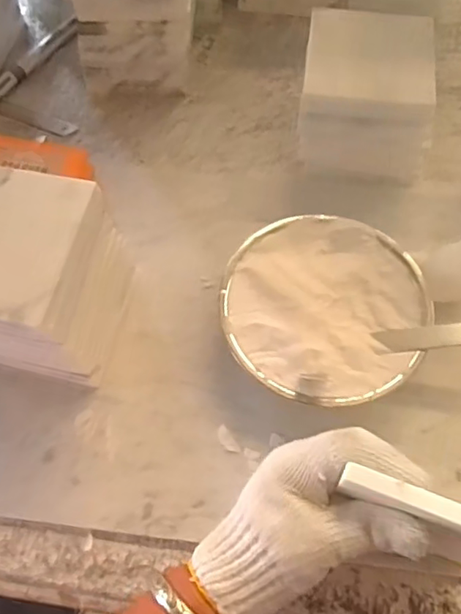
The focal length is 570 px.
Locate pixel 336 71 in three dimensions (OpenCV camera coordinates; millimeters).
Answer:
(84, -188, 449)

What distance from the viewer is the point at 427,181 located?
0.52m

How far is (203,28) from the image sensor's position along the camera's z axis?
2.004 feet

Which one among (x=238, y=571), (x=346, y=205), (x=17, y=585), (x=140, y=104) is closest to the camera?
(x=238, y=571)

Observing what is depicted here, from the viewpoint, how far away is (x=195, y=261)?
484 millimetres

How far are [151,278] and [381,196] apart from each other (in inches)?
8.58

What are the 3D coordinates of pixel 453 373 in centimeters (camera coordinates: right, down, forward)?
(15.6, 4.7, 40.8)

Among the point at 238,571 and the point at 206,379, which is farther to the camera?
the point at 206,379

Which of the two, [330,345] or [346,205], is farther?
[346,205]

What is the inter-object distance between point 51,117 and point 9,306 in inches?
12.71

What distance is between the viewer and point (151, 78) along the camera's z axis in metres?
0.55

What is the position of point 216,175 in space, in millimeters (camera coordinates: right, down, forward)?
(-13, -123, 531)

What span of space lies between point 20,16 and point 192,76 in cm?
21.7

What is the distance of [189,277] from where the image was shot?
476mm

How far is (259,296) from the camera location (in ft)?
1.37

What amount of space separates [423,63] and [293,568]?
0.38 meters

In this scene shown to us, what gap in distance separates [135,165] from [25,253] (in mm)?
225

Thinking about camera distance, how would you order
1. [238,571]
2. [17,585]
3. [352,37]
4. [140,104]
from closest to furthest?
[238,571], [17,585], [352,37], [140,104]

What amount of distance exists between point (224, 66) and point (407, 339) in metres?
0.36

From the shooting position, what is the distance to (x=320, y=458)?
1.056 feet

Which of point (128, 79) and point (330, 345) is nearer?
point (330, 345)

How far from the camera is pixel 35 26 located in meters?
0.63

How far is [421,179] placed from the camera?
0.52 m
